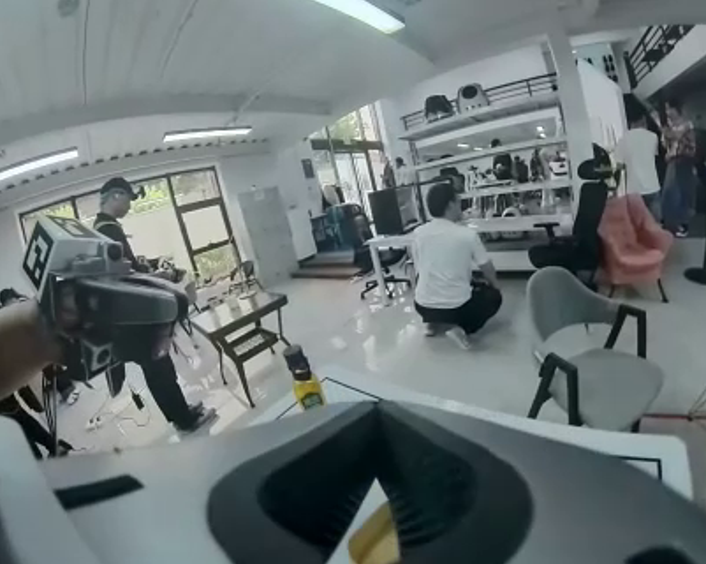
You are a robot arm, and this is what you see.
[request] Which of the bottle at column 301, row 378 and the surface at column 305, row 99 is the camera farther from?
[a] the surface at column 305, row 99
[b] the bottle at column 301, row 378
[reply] a
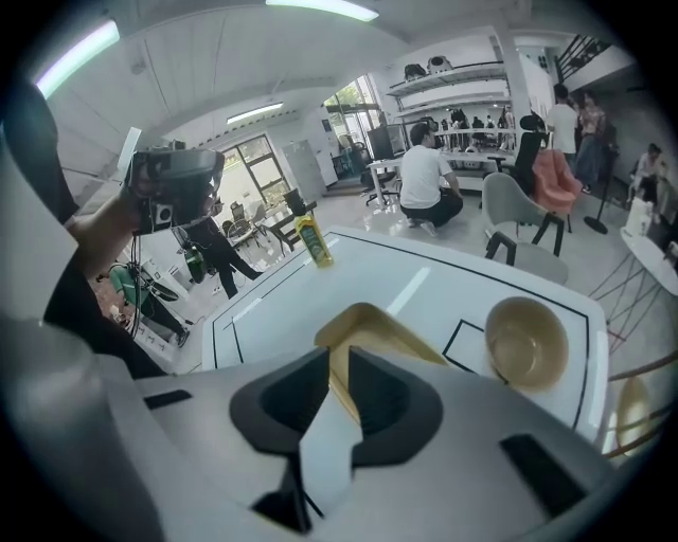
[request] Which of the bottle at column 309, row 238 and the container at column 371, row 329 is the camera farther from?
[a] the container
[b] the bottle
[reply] b
